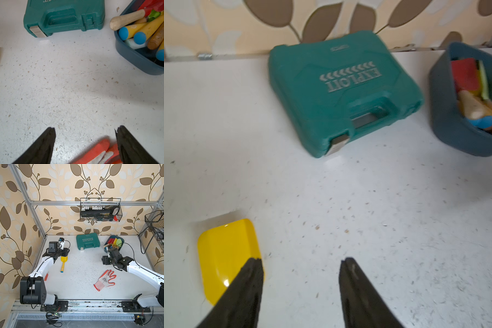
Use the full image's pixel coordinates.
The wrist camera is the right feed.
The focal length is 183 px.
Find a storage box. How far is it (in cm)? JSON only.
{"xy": [443, 119], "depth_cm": 35.7}
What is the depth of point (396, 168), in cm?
33.3
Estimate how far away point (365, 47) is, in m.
0.357
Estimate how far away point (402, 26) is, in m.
0.452
